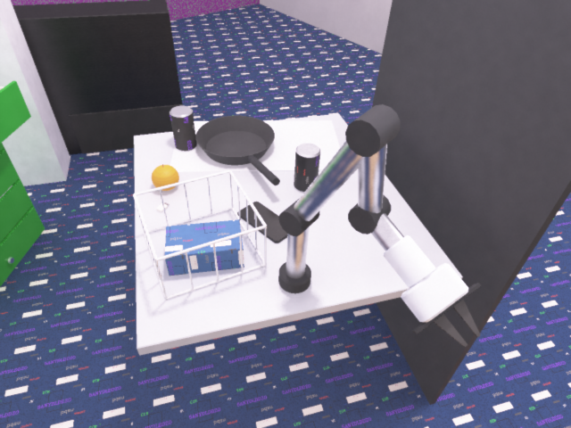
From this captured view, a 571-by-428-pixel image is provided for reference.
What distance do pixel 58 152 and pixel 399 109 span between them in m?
1.835

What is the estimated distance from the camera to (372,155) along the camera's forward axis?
576mm

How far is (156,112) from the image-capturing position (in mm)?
2440

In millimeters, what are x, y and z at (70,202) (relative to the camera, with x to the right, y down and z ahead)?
(-1132, -59, 2154)

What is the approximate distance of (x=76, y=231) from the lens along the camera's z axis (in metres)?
2.000

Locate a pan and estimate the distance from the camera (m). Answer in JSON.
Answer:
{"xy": [237, 142], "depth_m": 1.293}

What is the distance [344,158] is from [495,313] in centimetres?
147.1

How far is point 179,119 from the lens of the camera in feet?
3.857

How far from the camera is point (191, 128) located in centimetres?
121.2

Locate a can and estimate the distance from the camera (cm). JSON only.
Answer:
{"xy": [306, 165], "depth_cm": 106.1}

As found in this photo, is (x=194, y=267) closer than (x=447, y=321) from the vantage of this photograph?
No

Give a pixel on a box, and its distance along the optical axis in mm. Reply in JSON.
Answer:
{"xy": [203, 255], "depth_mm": 870}

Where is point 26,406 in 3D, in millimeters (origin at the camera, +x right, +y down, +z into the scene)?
(-874, 648, 1382)

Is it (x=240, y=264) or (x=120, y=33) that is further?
(x=120, y=33)

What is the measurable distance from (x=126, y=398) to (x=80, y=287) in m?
0.569

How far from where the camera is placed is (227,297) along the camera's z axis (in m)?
0.858

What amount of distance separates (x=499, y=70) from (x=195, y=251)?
30.19 inches

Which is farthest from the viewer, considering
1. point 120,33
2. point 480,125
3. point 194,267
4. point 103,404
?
point 120,33

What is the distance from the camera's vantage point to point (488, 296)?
41.24 inches

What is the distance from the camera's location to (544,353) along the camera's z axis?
1595mm
